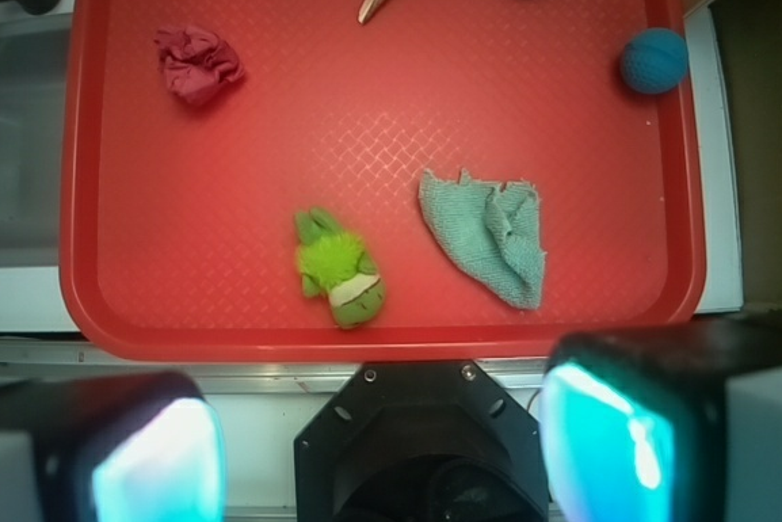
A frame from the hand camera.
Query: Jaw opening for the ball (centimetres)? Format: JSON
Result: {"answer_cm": 4.0}
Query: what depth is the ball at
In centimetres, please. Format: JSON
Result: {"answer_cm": 26.3}
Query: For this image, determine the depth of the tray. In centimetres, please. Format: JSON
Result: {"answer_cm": 29.1}
